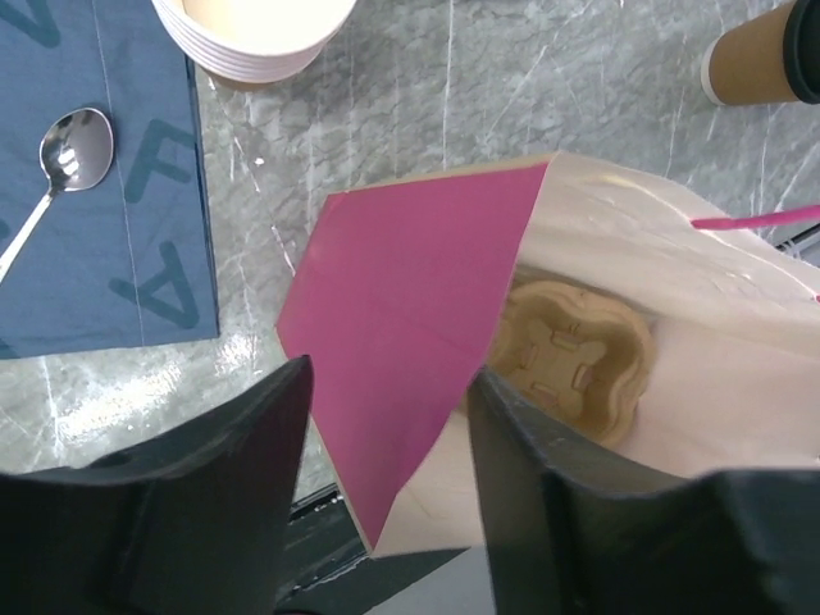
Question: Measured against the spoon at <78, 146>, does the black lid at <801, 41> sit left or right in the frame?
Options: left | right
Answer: right

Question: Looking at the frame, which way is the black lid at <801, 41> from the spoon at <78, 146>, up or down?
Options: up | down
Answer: up

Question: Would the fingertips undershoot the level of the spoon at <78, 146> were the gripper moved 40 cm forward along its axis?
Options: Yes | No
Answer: No

